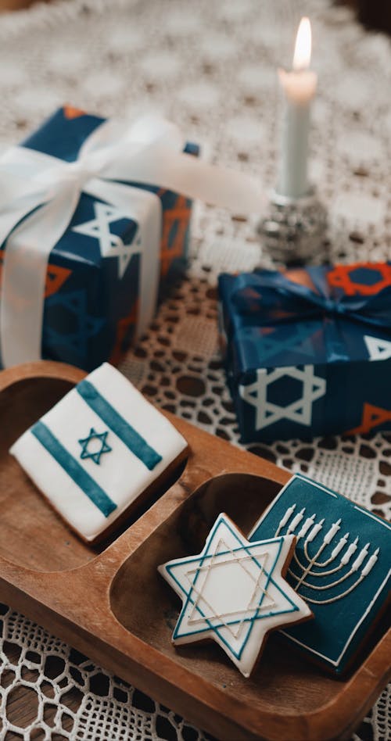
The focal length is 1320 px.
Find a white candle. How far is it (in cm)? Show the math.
Pixel: (297, 116)
Edge pixels: (292, 198), (303, 18)
Span in pixels = √((303 - 292)² + (198 - 18)²) = 180 px
Actual span ≈ 11.0 cm
Distance = focal length × actual span / span in pixels = 1320 × 11.0 / 180 = 80.7 cm
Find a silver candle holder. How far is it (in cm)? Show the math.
Pixel: (295, 228)
Edge pixels: (295, 198), (295, 263)
Span in pixels = 263 - 198 = 65 px
Actual span ≈ 4.2 cm
Distance = focal length × actual span / span in pixels = 1320 × 4.2 / 65 = 85.3 cm
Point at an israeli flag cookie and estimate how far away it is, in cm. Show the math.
Pixel: (98, 452)
Edge pixels: (52, 503), (145, 400)
Span in pixels = √((145 - 52)² + (503 - 400)²) = 139 px
Actual span ≈ 7.3 cm
Distance = focal length × actual span / span in pixels = 1320 × 7.3 / 139 = 69.3 cm
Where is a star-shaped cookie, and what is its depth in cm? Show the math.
Pixel: (235, 592)
Edge pixels: (226, 515), (242, 673)
Span in pixels = √((242 - 226)² + (673 - 515)²) = 159 px
Actual span ≈ 7.4 cm
Distance = focal length × actual span / span in pixels = 1320 × 7.4 / 159 = 61.4 cm
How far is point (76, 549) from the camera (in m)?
0.680
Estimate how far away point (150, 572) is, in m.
0.645
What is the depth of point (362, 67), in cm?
103.0
